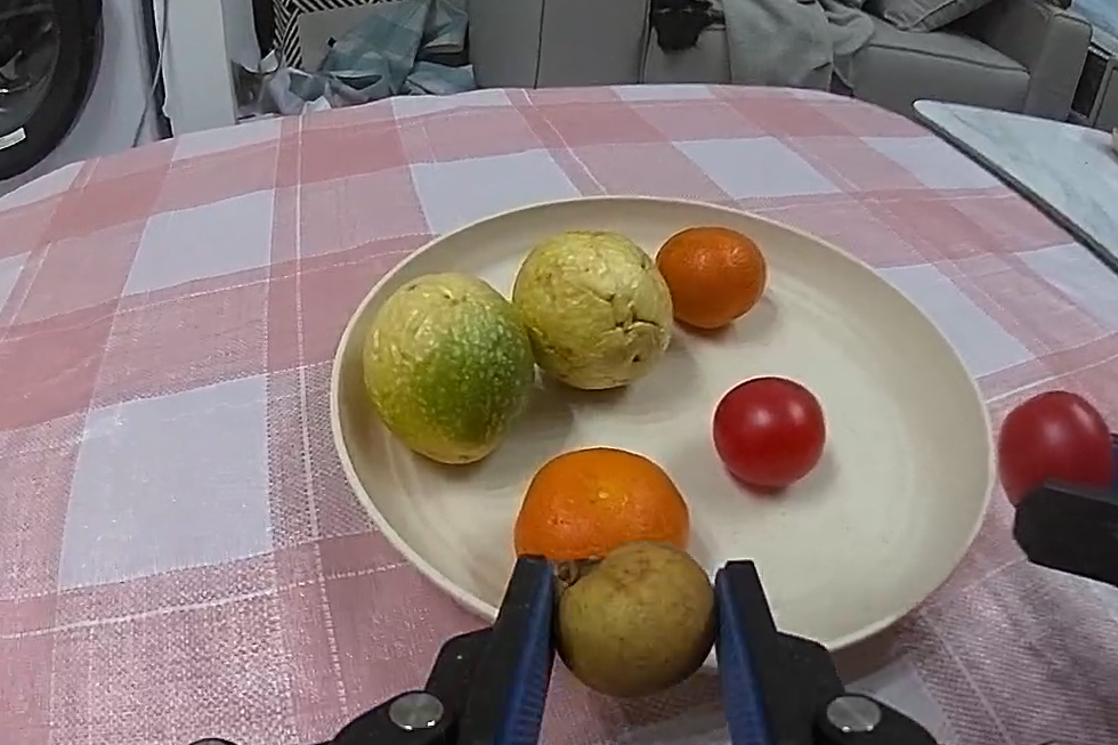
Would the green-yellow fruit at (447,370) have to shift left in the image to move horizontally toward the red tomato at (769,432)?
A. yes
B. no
B
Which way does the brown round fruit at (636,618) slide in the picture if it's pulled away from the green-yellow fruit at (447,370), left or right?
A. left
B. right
B
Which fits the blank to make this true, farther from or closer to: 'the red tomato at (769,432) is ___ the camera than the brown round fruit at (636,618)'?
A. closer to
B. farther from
B
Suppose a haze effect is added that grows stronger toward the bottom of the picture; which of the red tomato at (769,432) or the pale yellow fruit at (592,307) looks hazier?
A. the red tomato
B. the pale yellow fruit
A
